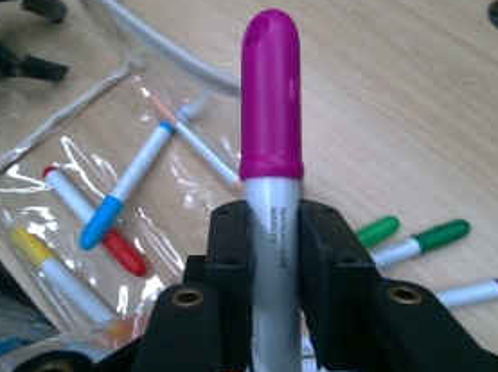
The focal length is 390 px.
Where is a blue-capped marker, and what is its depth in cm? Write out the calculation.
Position in the image: (99, 223)
Edge pixels: (82, 248), (170, 125)
Size in pixels = sqrt((170 - 82)^2 + (248 - 125)^2) = 151 px
Real size: about 13.3 cm
Distance = focal length * real size / size in pixels = 390 * 13.3 / 151 = 34.4 cm
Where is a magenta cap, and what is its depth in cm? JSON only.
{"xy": [272, 132], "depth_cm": 10.2}
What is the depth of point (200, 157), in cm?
35.8
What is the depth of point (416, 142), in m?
0.35
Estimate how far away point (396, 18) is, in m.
0.40
